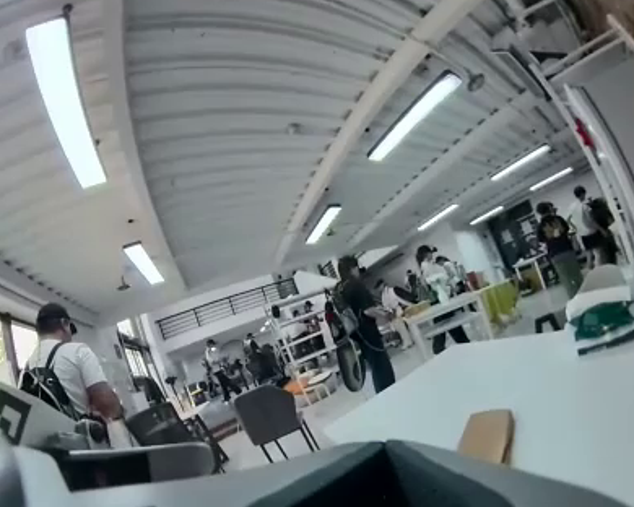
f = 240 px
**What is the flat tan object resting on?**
The flat tan object is on the white table.

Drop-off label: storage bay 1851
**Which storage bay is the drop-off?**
The drop-off is storage bay 1851.

**Hey, which is nearer the camera, the spot at pixel x=467, y=385 or the spot at pixel x=319, y=205?**
the spot at pixel x=467, y=385

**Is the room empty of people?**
No, several people are there.

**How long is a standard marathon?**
About 42.2 kilometres.

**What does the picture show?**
A tilted wide-angle view of a bright workshop-like room with people standing around, white tables, chairs and long ceiling lights.

**Tell me the distance from the viewpoint to the spot at pixel x=275, y=207. Round it.**
approximately 378 centimetres

**Find the distance between the point near x=488, y=431 and the spot at pixel x=319, y=205. Round it.**
approximately 412 centimetres

**Along the viewing direction, how far away is the point near x=488, y=431? Round it.**
approximately 25 centimetres

